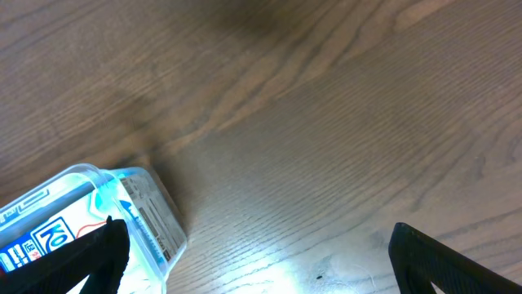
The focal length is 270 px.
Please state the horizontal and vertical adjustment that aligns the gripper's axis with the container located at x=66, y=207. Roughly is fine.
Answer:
206 mm to the left, 105 mm down
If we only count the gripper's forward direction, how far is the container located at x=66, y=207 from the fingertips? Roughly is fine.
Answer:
around 154 mm
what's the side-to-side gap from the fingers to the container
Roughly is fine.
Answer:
206 mm to the left
